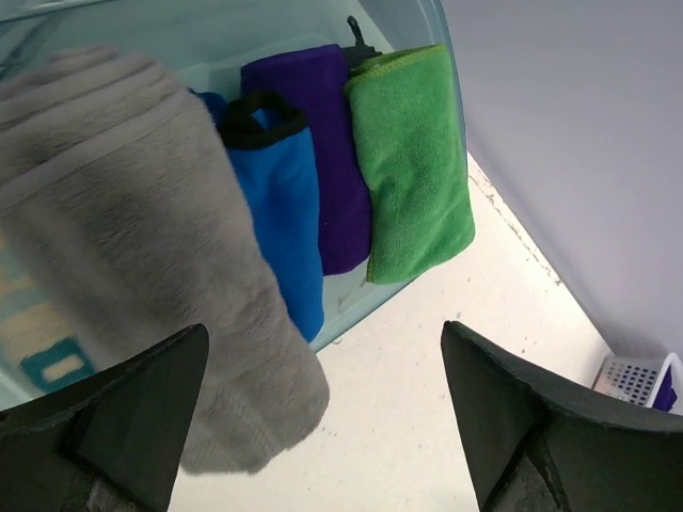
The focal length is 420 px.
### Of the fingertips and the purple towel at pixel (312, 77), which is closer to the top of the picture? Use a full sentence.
The purple towel at pixel (312, 77) is closer to the top edge than the fingertips.

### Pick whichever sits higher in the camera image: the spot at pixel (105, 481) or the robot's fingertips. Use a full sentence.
The robot's fingertips are higher in the camera image.

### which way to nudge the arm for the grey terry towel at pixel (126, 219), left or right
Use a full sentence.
Relative to my fingers, the grey terry towel at pixel (126, 219) is on my left.

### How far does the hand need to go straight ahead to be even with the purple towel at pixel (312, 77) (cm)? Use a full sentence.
The approach depth from the fingertips to the purple towel at pixel (312, 77) is about 18.1 cm.

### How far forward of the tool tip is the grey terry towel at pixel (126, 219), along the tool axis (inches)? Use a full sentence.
The gripper's remaining advance to be level with the grey terry towel at pixel (126, 219) is 1.0 in.

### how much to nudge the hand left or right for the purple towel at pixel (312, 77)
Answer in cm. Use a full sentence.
Compared with the fingertips, the purple towel at pixel (312, 77) sits off to the side by 1.4 cm left.

